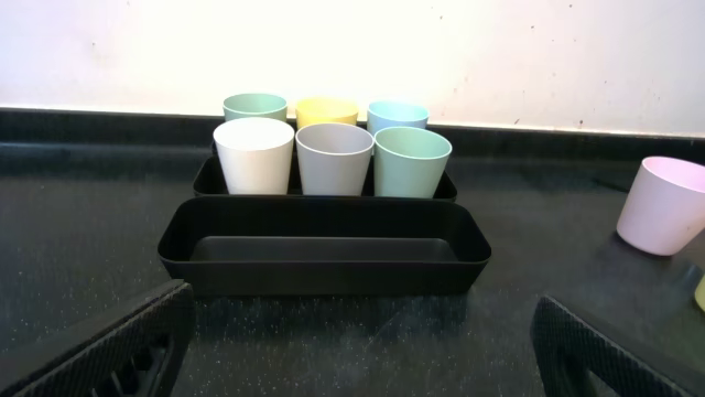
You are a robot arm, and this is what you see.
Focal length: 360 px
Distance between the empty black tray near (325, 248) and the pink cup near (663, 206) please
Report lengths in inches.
About 13.4 inches apart.
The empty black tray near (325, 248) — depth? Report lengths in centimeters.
I'd estimate 34.4 centimeters.
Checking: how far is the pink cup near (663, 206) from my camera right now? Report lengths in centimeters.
It's about 35.4 centimeters away.
